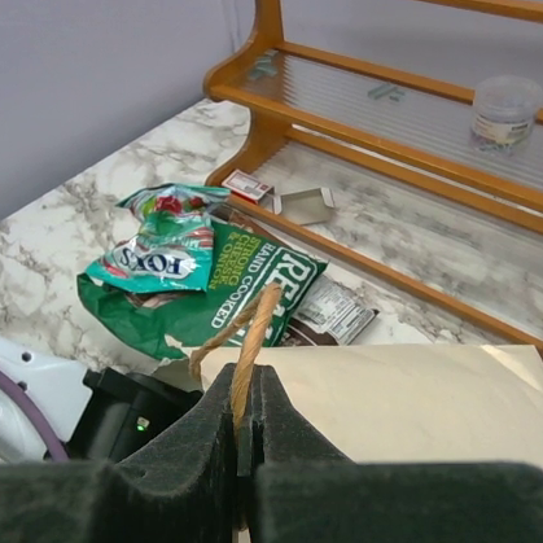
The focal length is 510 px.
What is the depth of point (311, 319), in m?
0.538
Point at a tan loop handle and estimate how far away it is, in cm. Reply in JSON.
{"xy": [240, 381], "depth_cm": 12.5}
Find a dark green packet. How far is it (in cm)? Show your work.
Location: (249, 261)
Opposite edges: (85, 306), (320, 273)
Apparent size = sqrt((320 - 85)^2 + (306 - 273)^2) = 237 px
Physical size: about 24.8 cm
Depth = focal length * physical size / apparent size = 510 * 24.8 / 237 = 53.4 cm
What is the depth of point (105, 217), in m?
0.759
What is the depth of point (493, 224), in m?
0.648
